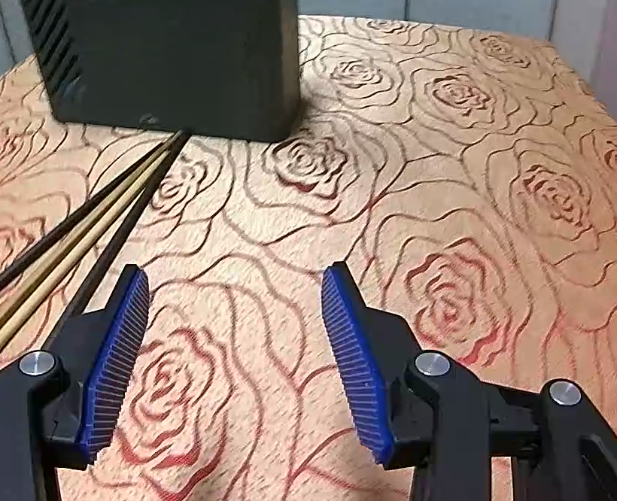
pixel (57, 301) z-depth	22 cm
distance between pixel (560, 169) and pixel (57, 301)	34 cm
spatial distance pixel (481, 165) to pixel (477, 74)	16 cm
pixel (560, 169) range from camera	31 cm
